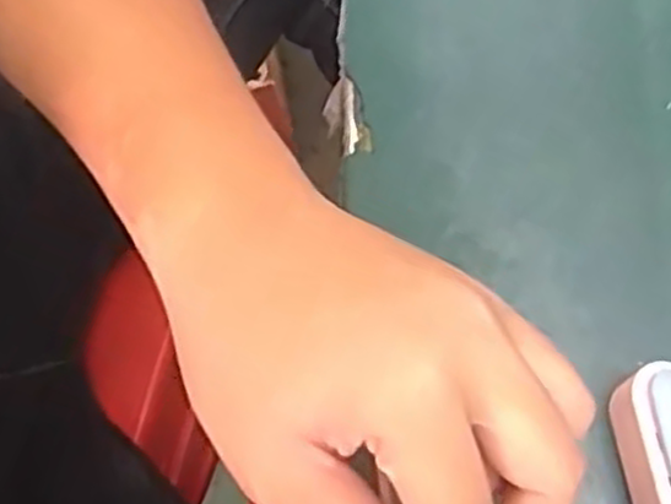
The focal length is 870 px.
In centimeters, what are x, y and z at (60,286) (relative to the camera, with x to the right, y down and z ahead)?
(-14.0, 1.6, 47.8)

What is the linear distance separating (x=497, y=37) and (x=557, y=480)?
0.198 m

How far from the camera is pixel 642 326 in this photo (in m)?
0.326

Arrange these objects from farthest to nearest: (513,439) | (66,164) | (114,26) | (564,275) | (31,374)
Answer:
(66,164)
(31,374)
(564,275)
(114,26)
(513,439)

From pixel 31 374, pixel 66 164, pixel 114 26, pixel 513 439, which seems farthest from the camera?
pixel 66 164

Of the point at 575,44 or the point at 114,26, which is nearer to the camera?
the point at 114,26

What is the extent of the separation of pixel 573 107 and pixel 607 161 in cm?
2.8

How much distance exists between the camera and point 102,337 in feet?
1.795

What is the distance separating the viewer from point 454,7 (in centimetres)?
36.8

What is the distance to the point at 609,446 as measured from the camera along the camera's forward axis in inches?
12.41

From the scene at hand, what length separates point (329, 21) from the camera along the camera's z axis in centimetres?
51.8

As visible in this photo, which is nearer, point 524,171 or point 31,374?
point 524,171

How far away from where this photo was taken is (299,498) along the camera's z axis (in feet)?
0.830

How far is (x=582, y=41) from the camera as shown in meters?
0.362

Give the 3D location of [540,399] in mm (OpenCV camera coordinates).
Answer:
(59, 42, 246)

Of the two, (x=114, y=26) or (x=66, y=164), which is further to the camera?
(x=66, y=164)

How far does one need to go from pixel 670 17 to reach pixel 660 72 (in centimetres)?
2.9

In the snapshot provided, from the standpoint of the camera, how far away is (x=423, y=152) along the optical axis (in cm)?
35.3

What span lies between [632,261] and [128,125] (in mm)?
197

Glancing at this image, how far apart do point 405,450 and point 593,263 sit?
14.7 cm

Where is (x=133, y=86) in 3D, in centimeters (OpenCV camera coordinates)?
(-6.0, -5.0, 26.9)

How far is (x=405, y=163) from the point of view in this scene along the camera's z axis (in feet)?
1.159

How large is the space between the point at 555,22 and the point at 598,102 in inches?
1.64
